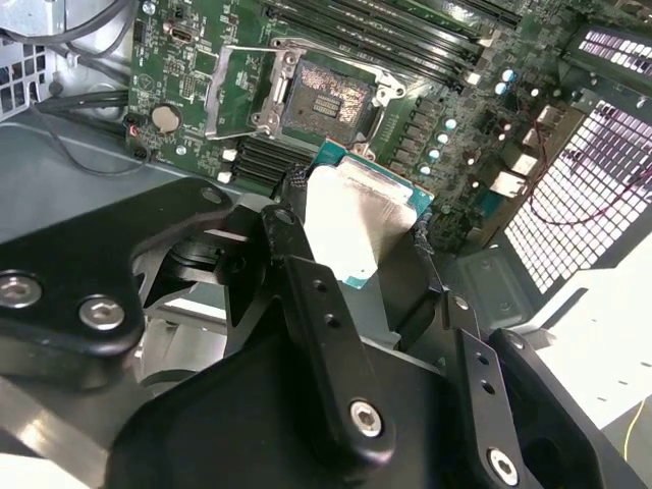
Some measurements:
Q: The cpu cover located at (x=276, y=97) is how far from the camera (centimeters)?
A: I'd estimate 29.4 centimeters.
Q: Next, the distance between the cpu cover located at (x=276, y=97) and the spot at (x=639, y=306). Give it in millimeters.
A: Estimated: 455 millimeters.
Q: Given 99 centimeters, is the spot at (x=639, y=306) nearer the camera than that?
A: yes
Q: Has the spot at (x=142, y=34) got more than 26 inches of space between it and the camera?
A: no
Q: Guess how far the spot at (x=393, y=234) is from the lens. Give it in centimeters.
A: That's 15.1 centimeters.
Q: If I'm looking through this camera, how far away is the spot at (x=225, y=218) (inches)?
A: 4.1 inches.
